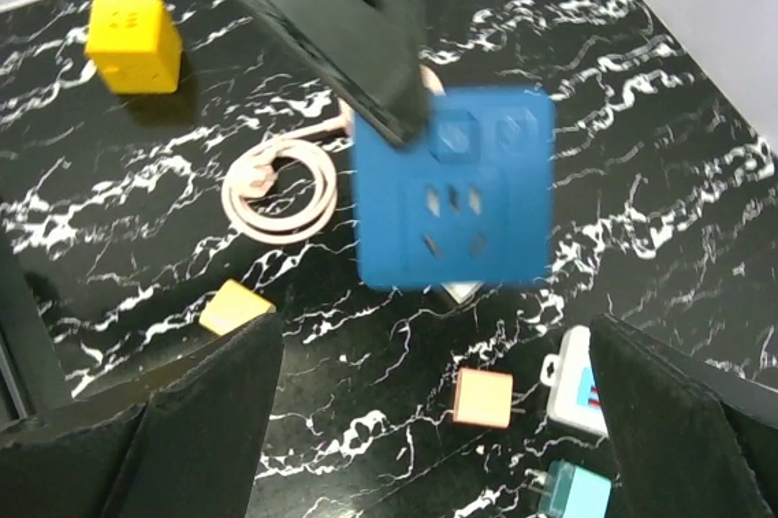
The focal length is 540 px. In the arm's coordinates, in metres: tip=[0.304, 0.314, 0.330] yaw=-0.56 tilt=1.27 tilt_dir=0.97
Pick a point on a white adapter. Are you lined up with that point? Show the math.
White adapter: pixel (573, 405)
Where the gripper would land if lowered straight down: (393, 430)
Error right in the picture ≈ 0.143 m
Error up in the picture ≈ 0.017 m
Picture right, in the arm's axes = (cos(yaw), sin(yaw)) = (cos(-0.56), sin(-0.56)) = (0.847, -0.531)
Picture up, in the arm's axes = (-sin(yaw), cos(yaw)) = (0.531, 0.847)
Move = error right × picture right + error up × picture up = 0.143 × (0.847, -0.531) + 0.017 × (0.531, 0.847) = (0.130, -0.062) m
New position = tip + move = (0.304, 0.314) + (0.130, -0.062) = (0.434, 0.252) m
Distance to move = √(0.130² + (-0.062)²) = 0.144 m
Lined up (within 0.02 m)? 0.144 ≥ 0.02, so no
